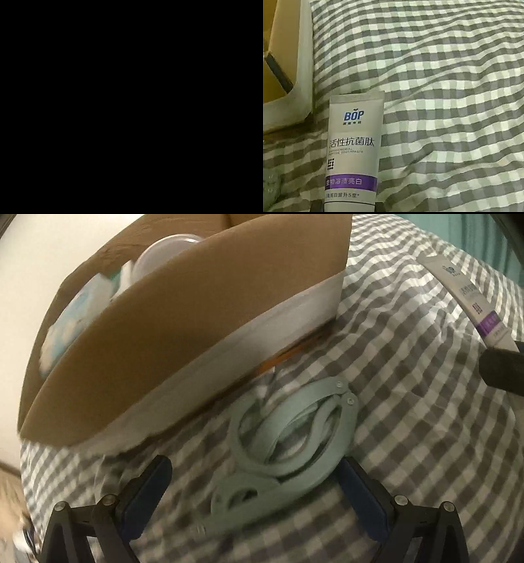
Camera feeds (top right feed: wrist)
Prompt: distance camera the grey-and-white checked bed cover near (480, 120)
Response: 8.4 inches

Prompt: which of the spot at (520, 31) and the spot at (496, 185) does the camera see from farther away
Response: The spot at (520, 31)

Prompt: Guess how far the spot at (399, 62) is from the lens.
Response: 9.5 inches

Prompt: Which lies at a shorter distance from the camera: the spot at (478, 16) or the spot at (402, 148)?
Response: The spot at (402, 148)

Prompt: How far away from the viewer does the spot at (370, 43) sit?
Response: 10.0 inches

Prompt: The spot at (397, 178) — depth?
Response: 6.6 inches

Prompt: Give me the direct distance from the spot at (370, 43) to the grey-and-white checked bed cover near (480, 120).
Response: 5.5 inches

